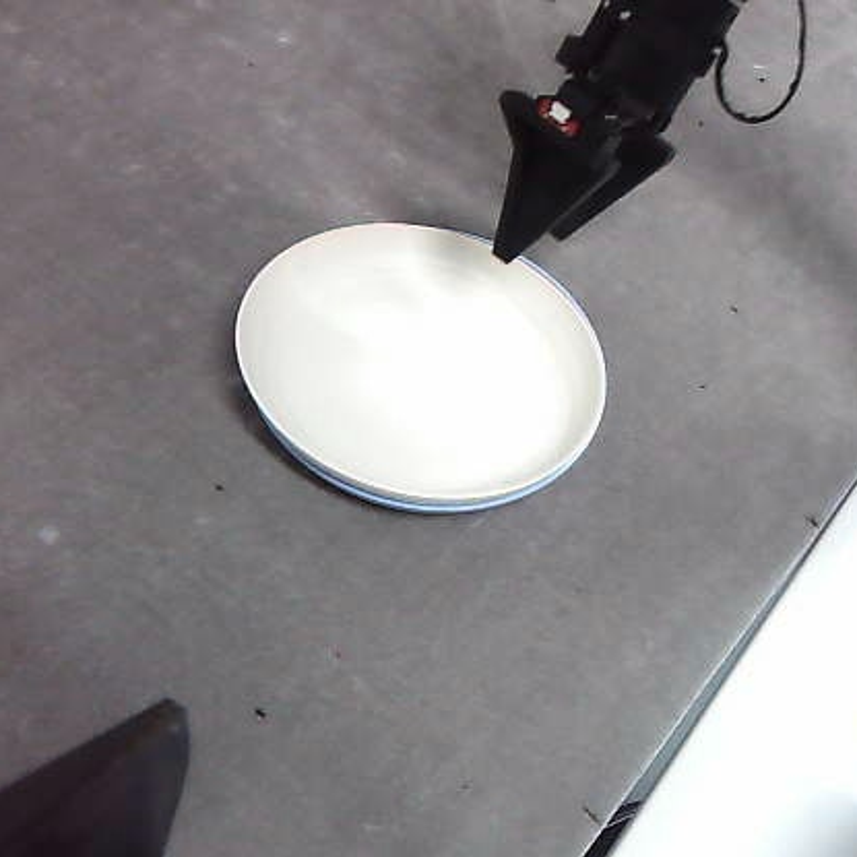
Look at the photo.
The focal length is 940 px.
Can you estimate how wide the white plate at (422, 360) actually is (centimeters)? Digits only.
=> 20.0
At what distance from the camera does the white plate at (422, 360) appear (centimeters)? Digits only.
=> 53.6
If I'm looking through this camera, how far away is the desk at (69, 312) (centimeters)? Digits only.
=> 51.6
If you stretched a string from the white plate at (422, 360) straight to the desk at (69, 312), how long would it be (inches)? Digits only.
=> 7.6
